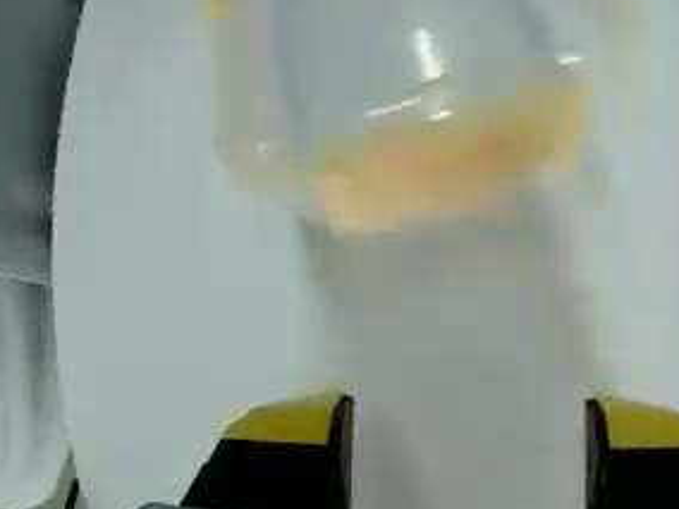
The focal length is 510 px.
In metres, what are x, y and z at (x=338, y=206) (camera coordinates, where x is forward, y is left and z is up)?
(0.184, 0.000, 0.017)

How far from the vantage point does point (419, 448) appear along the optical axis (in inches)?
6.27

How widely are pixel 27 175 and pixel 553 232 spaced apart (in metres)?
0.262

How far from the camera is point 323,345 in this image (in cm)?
17.6

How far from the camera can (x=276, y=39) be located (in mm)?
211

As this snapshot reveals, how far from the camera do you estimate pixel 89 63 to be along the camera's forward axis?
0.250m

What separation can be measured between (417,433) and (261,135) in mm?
128

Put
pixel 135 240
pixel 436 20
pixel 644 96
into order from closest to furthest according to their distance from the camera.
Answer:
pixel 644 96
pixel 436 20
pixel 135 240

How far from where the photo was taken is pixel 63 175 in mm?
235

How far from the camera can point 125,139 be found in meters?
0.226

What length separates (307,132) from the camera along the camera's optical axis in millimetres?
195

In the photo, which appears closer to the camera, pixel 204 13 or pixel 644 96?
pixel 644 96

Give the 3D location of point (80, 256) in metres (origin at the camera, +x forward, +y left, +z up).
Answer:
(0.220, 0.125, -0.005)

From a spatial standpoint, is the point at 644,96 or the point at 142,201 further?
the point at 142,201

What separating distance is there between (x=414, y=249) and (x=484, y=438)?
68 mm

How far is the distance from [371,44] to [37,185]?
196 millimetres

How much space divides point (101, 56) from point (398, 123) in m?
0.182

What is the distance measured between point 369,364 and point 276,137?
0.095 metres

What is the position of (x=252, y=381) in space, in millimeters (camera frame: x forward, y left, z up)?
(181, 33, -47)

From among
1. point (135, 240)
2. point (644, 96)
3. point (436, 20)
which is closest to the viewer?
point (644, 96)

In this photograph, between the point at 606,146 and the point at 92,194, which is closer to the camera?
the point at 606,146

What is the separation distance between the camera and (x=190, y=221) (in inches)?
8.00

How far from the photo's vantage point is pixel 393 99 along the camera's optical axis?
0.187 metres
